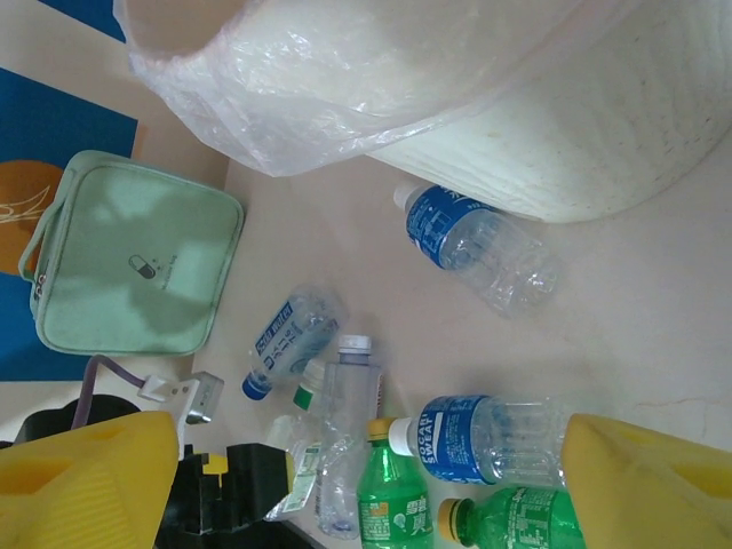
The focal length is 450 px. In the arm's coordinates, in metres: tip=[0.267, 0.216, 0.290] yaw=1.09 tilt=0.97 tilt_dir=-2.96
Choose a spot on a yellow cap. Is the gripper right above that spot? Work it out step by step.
Yellow cap: pixel (380, 426)
Spot straight below the gripper: (651, 402)
Offset right in the image ~ -0.198 m
Offset up in the image ~ -0.022 m
Image right, in the arm's axes = (cos(yaw), sin(yaw)) = (cos(1.09), sin(1.09)) = (0.462, 0.887)
Image up, in the arm's axes = (-sin(yaw), cos(yaw)) = (-0.887, 0.462)
Move = offset right * image right + offset up * image up = -0.198 * (0.462, 0.887) + (-0.022) * (-0.887, 0.462) = (-0.072, -0.186) m
New position = tip + move = (0.267, 0.216) + (-0.072, -0.186) = (0.195, 0.030) m
Distance to move = sqrt((-0.072)**2 + (-0.186)**2) = 0.199 m
Lined up (within 0.02 m)? 0.199 >= 0.02, so no
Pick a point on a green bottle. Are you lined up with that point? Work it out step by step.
Green bottle: pixel (395, 517)
Spot straight below the gripper: (651, 402)
Offset right in the image ~ -0.175 m
Offset up in the image ~ -0.089 m
Image right, in the arm's axes = (cos(yaw), sin(yaw)) = (cos(1.09), sin(1.09)) = (0.462, 0.887)
Image up, in the arm's axes = (-sin(yaw), cos(yaw)) = (-0.887, 0.462)
Move = offset right * image right + offset up * image up = -0.175 * (0.462, 0.887) + (-0.089) * (-0.887, 0.462) = (-0.002, -0.196) m
New position = tip + move = (0.267, 0.216) + (-0.002, -0.196) = (0.265, 0.020) m
Distance to move = sqrt((-0.002)**2 + (-0.196)**2) = 0.196 m
Lined up (within 0.02 m)? 0.196 >= 0.02, so no
